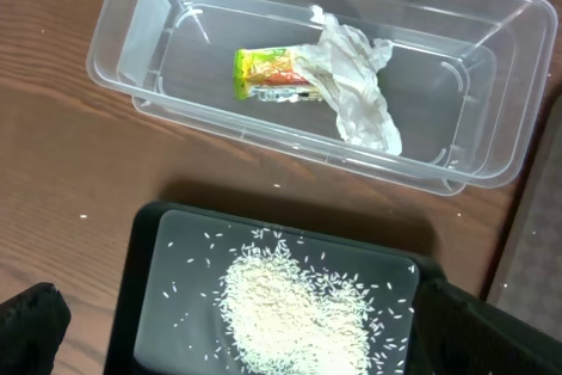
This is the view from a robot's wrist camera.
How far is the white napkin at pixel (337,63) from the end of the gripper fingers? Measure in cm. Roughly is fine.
It's 27 centimeters.
